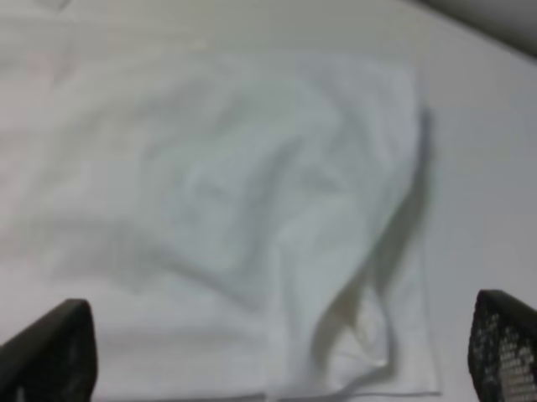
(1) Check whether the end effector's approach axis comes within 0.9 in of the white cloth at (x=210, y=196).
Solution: no
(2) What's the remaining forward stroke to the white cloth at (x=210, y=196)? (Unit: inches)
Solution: 7.4 in
